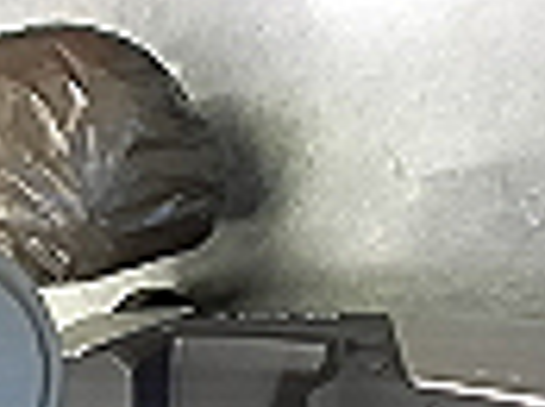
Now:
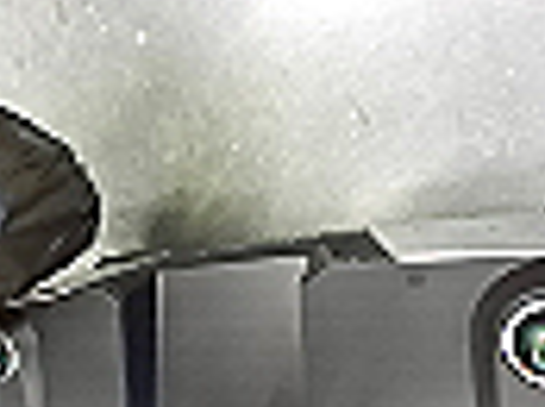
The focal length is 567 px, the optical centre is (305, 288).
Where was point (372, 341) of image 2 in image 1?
out of view
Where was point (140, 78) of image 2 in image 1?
hidden
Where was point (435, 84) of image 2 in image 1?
[479, 142]
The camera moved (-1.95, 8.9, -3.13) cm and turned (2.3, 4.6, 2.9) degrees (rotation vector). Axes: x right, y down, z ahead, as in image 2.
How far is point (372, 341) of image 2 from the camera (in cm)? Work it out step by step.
Match in image 1: out of view, so can't triangulate
Depth ≈ 39.0 cm
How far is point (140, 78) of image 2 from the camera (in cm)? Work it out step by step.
Match in image 1: hidden, so can't triangulate
Depth ≈ 78.5 cm
